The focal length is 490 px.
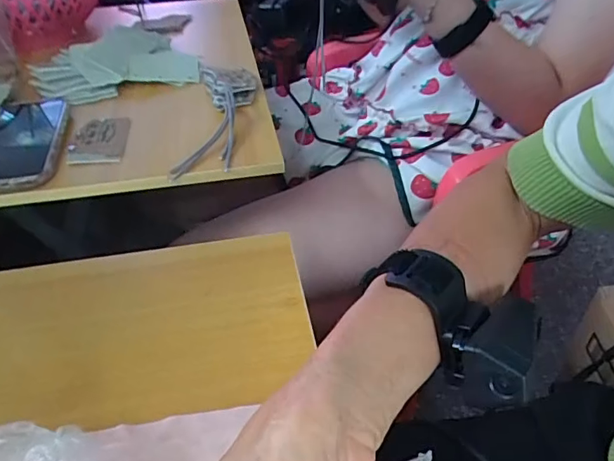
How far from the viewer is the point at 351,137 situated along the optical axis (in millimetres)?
665

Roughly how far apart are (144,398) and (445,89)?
0.50 meters

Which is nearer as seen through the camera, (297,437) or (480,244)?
(297,437)

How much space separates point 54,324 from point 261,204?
30.4 centimetres

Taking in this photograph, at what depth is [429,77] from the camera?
2.064 feet

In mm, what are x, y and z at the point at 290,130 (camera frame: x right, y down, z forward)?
(-24, -150, 733)

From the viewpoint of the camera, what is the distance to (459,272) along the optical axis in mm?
273

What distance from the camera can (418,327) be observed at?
24.6 centimetres

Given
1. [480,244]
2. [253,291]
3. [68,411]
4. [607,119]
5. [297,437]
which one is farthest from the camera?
[253,291]

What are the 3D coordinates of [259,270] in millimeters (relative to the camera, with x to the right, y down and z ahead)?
(-40, 34, 411)

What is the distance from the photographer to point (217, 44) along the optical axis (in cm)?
77.0

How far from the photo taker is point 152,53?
2.018 ft

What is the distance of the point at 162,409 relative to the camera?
320 millimetres

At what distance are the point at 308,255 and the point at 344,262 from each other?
0.05 meters

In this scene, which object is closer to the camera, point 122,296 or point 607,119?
point 607,119

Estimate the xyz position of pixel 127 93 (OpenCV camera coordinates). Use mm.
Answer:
(-221, -168, 600)

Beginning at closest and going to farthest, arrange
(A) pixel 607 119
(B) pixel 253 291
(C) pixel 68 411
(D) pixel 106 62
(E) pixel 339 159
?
1. (A) pixel 607 119
2. (C) pixel 68 411
3. (B) pixel 253 291
4. (D) pixel 106 62
5. (E) pixel 339 159

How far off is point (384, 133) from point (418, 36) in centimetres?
12.8

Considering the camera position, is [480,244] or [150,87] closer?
[480,244]

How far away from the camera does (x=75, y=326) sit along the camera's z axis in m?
0.37

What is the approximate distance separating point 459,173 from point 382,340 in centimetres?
35.4

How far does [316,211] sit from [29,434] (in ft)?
1.25

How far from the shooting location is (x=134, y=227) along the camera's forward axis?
0.73m
